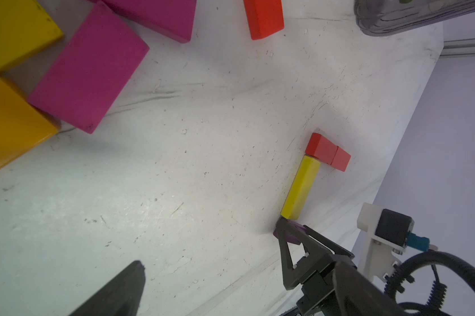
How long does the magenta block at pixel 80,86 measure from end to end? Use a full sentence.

At full length, the magenta block at pixel 80,86 measures close to 5.9 cm.

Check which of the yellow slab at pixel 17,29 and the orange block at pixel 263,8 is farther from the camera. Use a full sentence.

Of the yellow slab at pixel 17,29 and the orange block at pixel 263,8, the camera is farther from the orange block.

